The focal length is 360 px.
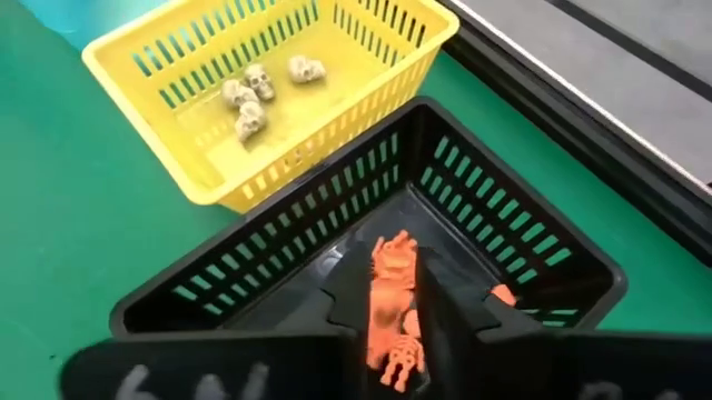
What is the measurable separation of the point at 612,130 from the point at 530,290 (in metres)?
0.11

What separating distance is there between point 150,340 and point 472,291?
5.8 cm

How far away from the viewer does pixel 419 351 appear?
0.505ft

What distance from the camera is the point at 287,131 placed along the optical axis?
21.9 centimetres

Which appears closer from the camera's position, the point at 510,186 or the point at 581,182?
the point at 510,186

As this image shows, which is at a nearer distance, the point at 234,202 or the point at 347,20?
the point at 234,202

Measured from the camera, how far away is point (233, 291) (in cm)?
16.4

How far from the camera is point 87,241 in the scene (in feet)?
0.64

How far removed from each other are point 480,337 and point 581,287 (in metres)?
0.12

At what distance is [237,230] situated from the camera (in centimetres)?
14.0

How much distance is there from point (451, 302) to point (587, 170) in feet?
0.63

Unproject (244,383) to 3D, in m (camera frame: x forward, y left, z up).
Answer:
(0.038, 0.012, -0.019)

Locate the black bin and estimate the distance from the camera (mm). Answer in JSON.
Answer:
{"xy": [467, 195], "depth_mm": 178}

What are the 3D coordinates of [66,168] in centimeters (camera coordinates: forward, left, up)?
(21.6, 17.7, 2.0)

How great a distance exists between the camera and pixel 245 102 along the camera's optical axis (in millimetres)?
219

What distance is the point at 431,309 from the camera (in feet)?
0.27

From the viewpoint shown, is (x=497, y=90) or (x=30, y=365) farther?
(x=497, y=90)

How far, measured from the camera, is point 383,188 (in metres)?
0.20
